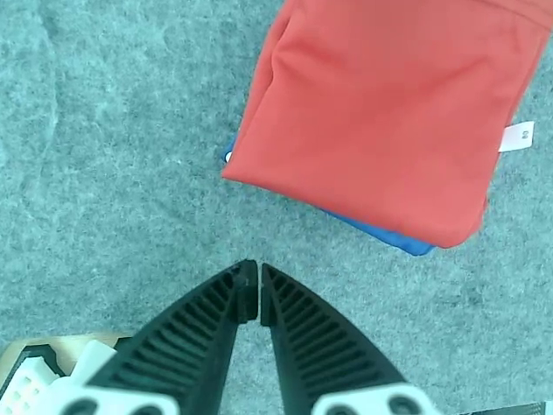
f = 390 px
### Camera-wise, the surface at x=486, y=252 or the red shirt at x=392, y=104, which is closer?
red shirt at x=392, y=104

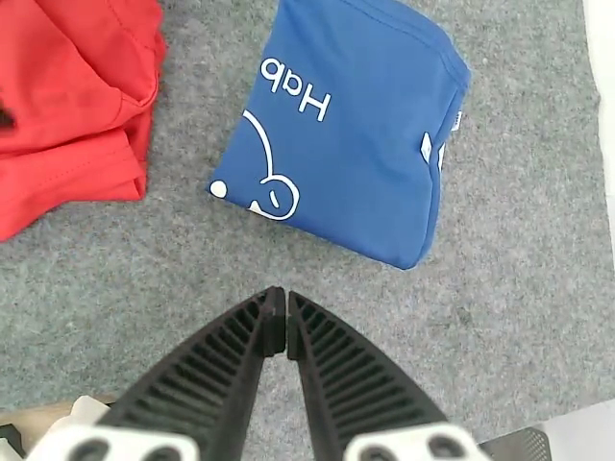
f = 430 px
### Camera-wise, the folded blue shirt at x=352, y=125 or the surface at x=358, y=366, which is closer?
surface at x=358, y=366

